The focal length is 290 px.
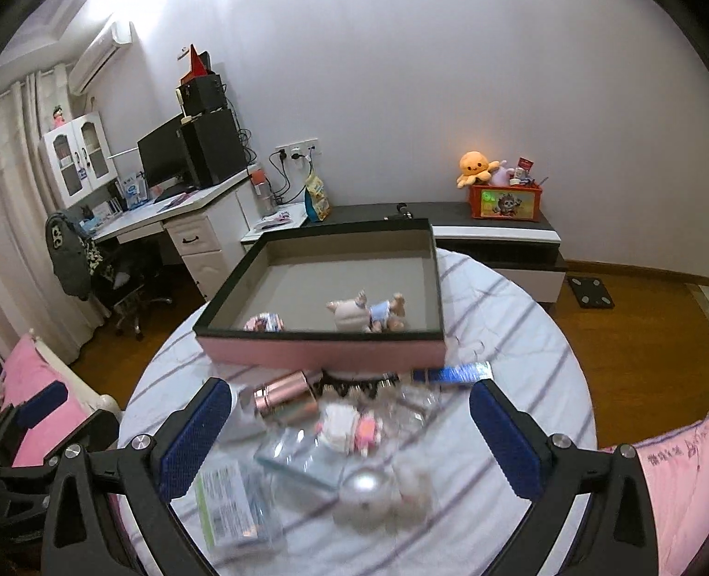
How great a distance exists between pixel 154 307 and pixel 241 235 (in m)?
1.167

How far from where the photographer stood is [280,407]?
0.231m

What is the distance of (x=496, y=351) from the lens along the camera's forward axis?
27.2 cm

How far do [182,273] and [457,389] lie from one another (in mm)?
2475

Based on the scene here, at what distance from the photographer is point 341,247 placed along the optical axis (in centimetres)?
46.7

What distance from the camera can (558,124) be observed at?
95.0 centimetres

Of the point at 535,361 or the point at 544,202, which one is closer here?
the point at 535,361

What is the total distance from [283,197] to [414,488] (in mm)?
1613

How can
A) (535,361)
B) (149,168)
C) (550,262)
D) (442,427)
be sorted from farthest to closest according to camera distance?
(149,168) → (550,262) → (535,361) → (442,427)

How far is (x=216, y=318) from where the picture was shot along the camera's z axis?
34.5cm

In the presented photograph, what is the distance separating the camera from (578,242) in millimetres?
1268

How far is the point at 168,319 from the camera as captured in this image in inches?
65.89

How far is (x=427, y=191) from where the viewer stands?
54.00 inches

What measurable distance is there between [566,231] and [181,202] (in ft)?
6.594

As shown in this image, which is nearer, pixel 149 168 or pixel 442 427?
pixel 442 427

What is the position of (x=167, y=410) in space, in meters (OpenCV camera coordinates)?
(-0.228, 0.146, 0.269)

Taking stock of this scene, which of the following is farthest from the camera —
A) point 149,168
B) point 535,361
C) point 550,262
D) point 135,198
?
point 135,198

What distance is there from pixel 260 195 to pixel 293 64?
74.3 centimetres

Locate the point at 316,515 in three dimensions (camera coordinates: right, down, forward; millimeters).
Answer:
(-30, 180, 174)

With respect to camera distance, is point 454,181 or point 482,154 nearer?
point 482,154

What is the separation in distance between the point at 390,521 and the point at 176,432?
0.183 metres

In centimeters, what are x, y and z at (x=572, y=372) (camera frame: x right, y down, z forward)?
(23.0, 8.5, 22.6)

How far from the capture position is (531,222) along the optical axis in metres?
1.082
